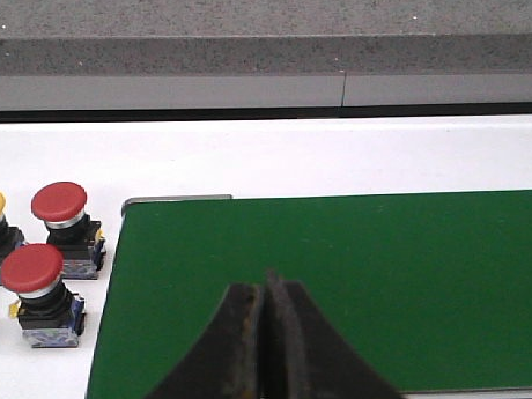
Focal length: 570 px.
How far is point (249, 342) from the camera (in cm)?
9.0
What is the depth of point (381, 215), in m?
0.389
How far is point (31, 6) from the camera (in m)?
0.568
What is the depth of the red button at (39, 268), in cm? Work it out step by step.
True size ≈ 3.6 cm
Opposite edges: (1, 268), (61, 268)
Apparent size = 61 - 1 = 60 px
Distance = focal length · true size / apparent size = 570 · 3.6 / 60 = 34.2 cm
